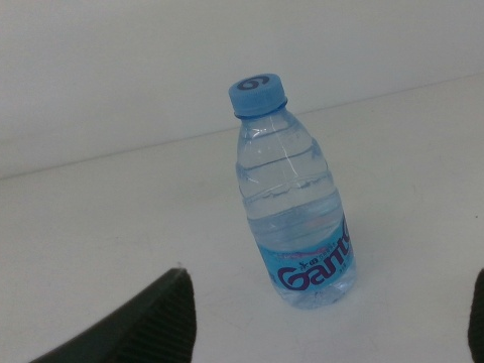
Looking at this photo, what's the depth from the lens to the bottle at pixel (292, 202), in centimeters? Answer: 28.3 cm.
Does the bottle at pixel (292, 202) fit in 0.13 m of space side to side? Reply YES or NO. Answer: YES.
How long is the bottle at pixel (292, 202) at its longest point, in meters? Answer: 0.162 m.
